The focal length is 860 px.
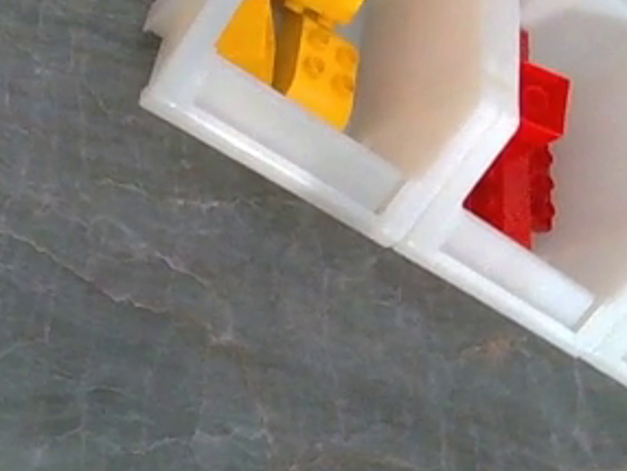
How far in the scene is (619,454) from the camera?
45.4 cm

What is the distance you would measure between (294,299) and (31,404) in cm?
12.0

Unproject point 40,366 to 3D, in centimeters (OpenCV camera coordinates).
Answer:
(-8.6, 4.1, 26.5)

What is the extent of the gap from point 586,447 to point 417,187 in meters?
0.182

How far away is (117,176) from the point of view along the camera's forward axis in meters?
0.308

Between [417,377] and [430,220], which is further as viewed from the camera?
[417,377]

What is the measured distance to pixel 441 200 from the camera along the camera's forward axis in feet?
1.131

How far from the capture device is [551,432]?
0.424m

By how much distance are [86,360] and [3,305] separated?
0.107ft

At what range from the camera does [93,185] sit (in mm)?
299

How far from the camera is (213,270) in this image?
32.2 centimetres

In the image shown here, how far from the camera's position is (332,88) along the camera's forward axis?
1.202ft

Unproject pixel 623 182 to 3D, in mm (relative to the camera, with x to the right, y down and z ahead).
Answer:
(146, -25, 424)

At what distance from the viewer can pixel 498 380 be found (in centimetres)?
41.2

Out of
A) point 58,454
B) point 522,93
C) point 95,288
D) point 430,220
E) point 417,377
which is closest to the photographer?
point 58,454

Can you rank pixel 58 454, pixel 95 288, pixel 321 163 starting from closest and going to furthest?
1. pixel 58 454
2. pixel 95 288
3. pixel 321 163

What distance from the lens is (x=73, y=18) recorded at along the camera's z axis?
0.318 meters

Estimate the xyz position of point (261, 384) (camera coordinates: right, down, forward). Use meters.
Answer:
(-0.020, 0.055, 0.320)

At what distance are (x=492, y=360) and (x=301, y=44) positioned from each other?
0.171m

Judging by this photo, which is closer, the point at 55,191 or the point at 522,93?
the point at 55,191

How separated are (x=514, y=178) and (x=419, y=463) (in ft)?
0.456

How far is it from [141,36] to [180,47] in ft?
0.194

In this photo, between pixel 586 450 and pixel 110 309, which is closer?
pixel 110 309
